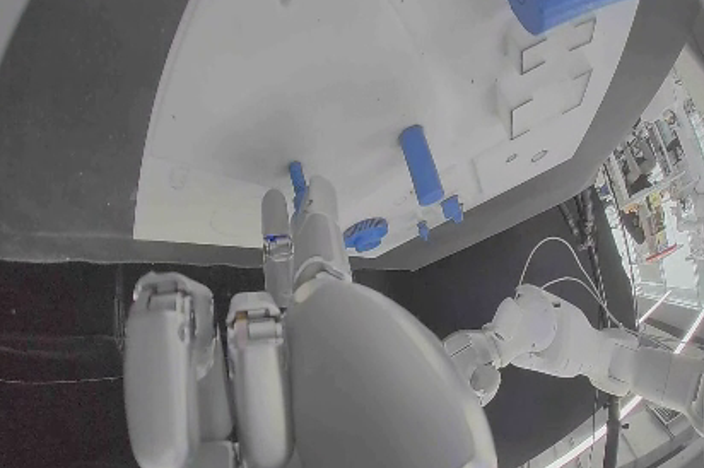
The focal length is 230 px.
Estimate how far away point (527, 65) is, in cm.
9.2
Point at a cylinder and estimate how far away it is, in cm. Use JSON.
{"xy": [428, 183], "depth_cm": 12.2}
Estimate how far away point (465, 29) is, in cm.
8.2
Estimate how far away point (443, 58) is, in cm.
9.7
